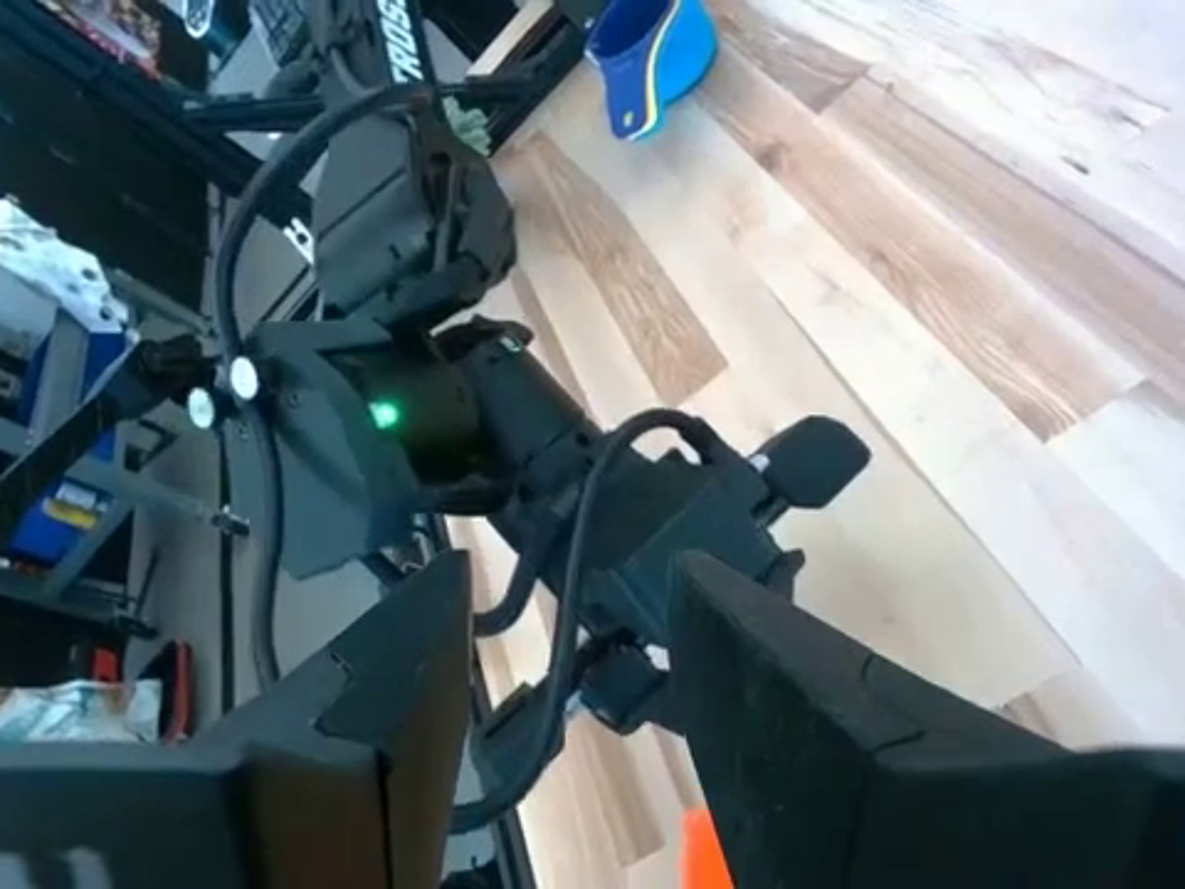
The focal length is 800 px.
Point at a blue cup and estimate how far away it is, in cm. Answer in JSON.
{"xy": [652, 35], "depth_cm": 57.1}
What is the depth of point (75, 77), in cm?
66.9
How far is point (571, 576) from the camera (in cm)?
26.6
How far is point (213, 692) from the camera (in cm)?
285.6
